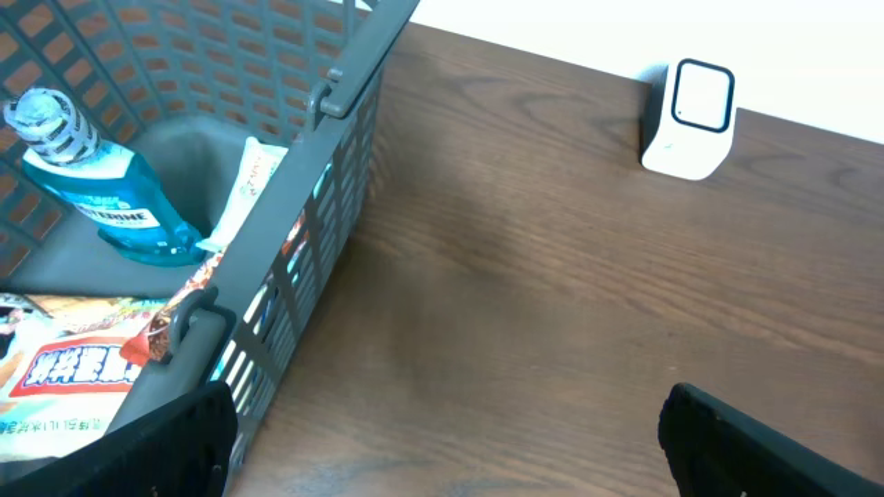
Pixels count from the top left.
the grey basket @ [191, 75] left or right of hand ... left
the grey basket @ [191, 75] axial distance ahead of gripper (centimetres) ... 37
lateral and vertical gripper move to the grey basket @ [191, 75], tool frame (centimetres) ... left by 24, up by 4
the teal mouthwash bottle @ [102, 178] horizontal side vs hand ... left
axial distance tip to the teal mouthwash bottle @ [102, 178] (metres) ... 0.20
